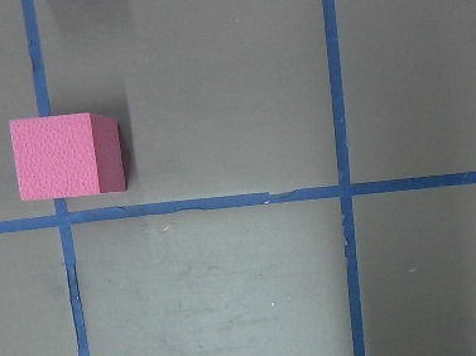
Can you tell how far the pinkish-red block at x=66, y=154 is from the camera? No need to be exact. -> 43 cm.
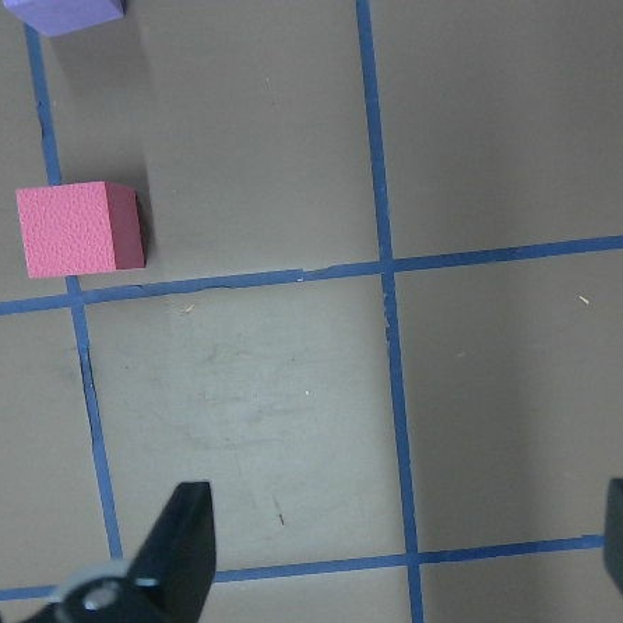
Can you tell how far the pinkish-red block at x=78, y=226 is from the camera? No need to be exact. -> 43 cm.
